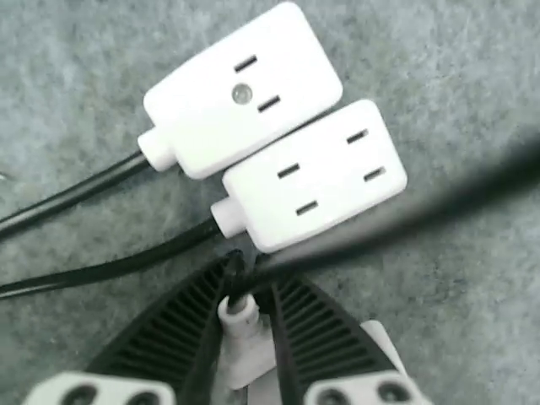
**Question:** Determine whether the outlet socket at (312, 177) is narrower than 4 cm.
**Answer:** yes

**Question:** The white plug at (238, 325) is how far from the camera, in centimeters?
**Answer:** 10.6

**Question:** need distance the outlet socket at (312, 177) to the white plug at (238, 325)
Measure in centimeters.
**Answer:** 4.6

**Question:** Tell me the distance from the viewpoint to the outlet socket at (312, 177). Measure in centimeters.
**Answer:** 10.6

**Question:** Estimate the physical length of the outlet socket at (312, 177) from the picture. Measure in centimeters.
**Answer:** 4.6

